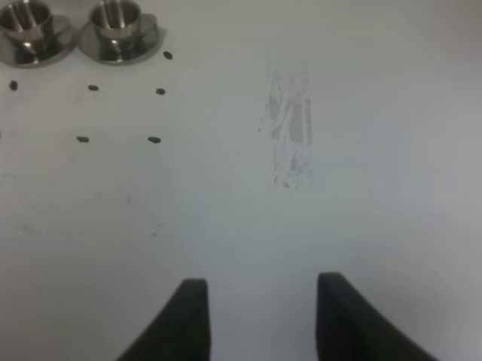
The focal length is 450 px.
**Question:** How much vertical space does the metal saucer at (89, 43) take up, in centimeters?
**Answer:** 1.7 cm

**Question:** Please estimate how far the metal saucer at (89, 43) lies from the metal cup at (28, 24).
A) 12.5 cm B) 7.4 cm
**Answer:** B) 7.4 cm

